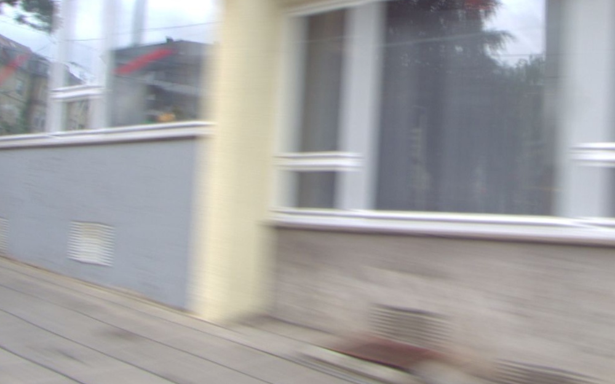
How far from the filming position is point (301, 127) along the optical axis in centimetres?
720

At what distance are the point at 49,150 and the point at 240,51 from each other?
3.62m

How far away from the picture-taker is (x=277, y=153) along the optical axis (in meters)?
6.99

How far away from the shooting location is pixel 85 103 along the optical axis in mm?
8757

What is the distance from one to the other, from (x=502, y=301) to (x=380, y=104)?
2.56 m

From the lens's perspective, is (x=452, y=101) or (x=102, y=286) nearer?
(x=452, y=101)

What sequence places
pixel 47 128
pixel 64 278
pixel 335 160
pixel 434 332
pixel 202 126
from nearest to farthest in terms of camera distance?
1. pixel 434 332
2. pixel 335 160
3. pixel 202 126
4. pixel 64 278
5. pixel 47 128

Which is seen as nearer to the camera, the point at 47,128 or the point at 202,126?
the point at 202,126

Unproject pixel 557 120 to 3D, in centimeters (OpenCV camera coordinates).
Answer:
(224, -63, 521)

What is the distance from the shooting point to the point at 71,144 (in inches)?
349

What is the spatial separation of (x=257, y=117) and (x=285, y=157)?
533 mm

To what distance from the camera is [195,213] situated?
6822mm

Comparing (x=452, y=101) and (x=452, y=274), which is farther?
(x=452, y=101)

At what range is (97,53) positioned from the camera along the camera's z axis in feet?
30.6

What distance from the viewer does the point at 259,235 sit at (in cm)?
681

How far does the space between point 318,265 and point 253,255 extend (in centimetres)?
82

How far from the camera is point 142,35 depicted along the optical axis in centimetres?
869

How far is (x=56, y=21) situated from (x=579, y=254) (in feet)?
28.5

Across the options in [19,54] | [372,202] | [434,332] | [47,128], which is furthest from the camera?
[19,54]

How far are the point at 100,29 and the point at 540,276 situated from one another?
704cm

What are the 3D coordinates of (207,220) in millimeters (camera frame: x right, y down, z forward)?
(-1010, 296, 6593)

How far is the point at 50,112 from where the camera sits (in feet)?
33.0

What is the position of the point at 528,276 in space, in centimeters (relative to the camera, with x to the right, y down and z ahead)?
(182, 67, 476)
